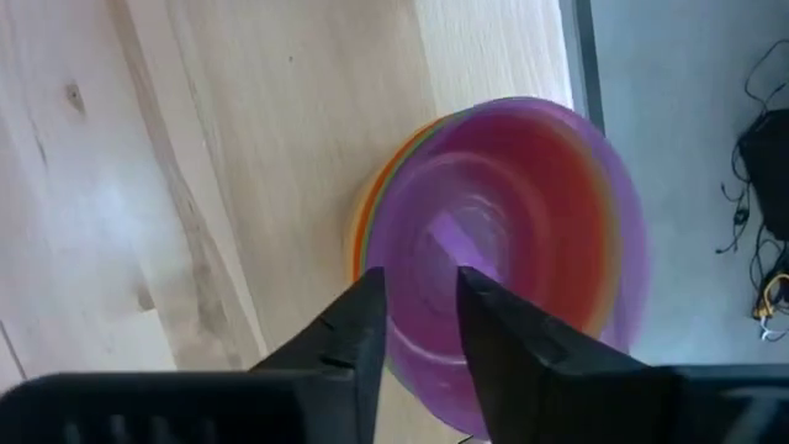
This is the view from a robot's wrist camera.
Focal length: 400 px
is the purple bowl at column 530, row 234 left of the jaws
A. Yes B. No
B
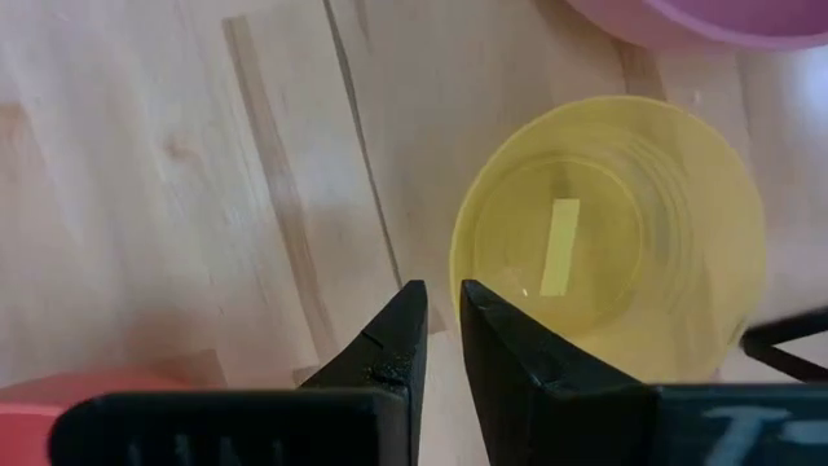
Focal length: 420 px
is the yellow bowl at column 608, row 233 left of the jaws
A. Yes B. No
B
